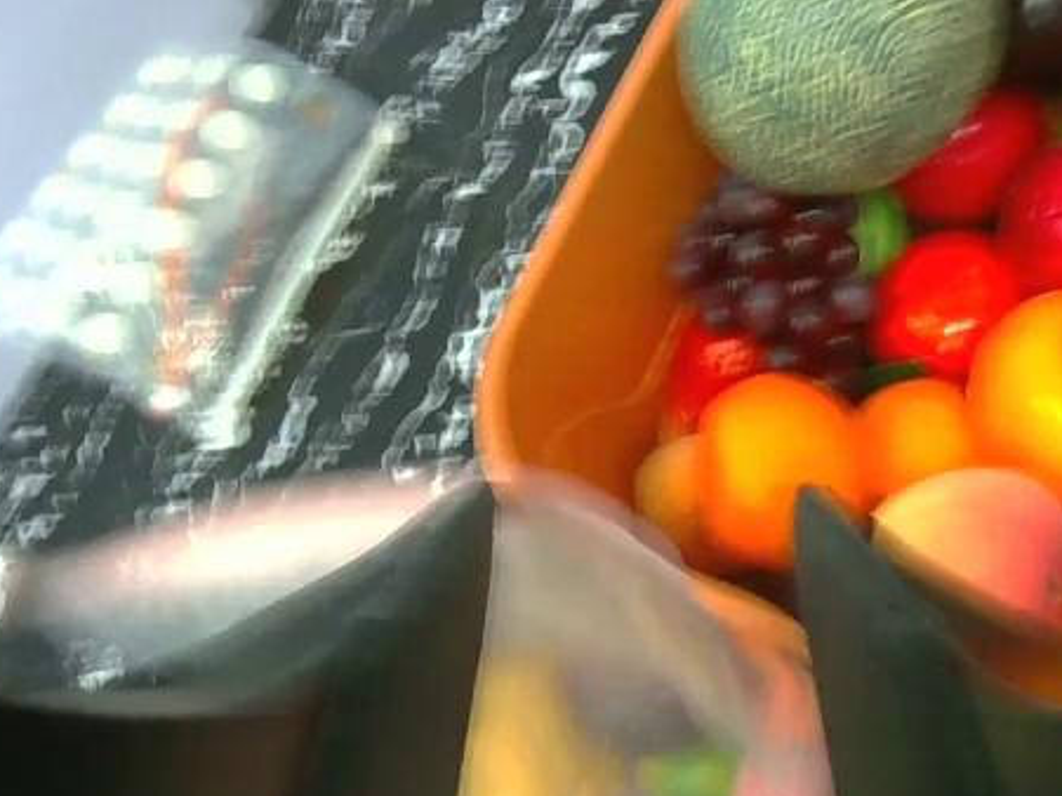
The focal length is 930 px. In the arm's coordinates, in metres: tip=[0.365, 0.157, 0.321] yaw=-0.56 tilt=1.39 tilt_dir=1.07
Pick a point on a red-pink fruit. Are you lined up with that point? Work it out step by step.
Red-pink fruit: at (980, 533)
Where the gripper would land if lowered vertically: (895, 750)
Offset right in the picture ≈ 0.052 m
Offset up in the picture ≈ 0.042 m
Picture right, in the arm's axes = (cos(yaw), sin(yaw)) = (cos(-0.56), sin(-0.56)) = (0.847, -0.531)
Picture up, in the arm's axes = (-sin(yaw), cos(yaw)) = (0.531, 0.847)
Move = offset right · picture right + offset up · picture up = 0.052 · (0.847, -0.531) + 0.042 · (0.531, 0.847) = (0.066, 0.008) m
New position = tip + move = (0.365, 0.157) + (0.066, 0.008) = (0.431, 0.165) m
Distance to move = √(0.066² + 0.008²) = 0.066 m
Lined up (within 0.02 m)? 0.066 ≥ 0.02, so no
